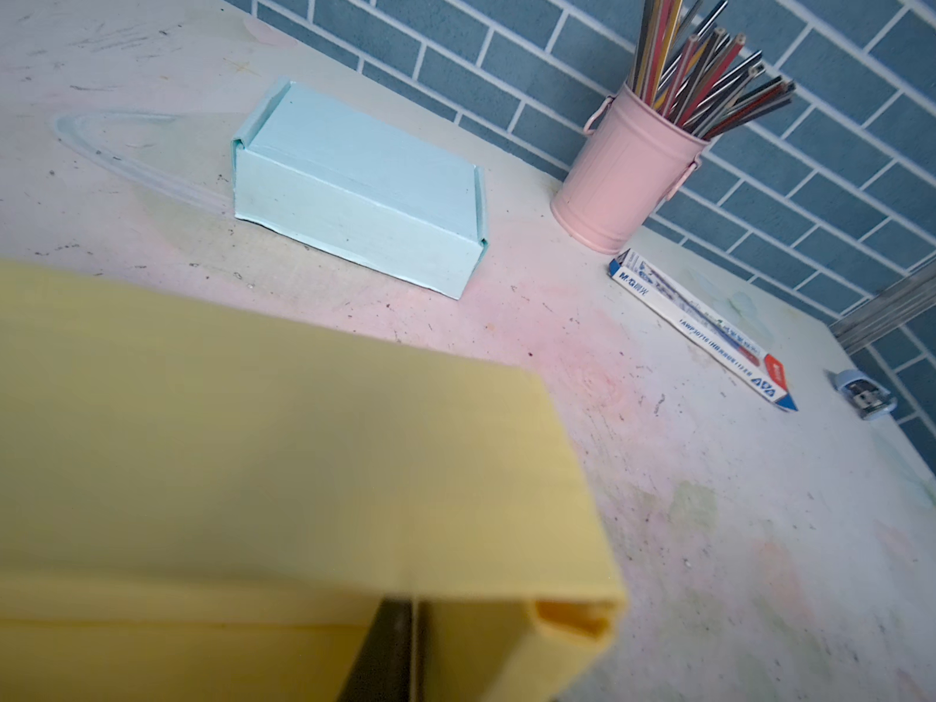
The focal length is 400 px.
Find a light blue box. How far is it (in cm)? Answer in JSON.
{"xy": [343, 183], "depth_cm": 23.2}
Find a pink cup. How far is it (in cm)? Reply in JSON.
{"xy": [640, 157], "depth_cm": 34.9}
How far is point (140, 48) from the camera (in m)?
0.31
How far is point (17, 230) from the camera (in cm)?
18.4
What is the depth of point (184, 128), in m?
0.27
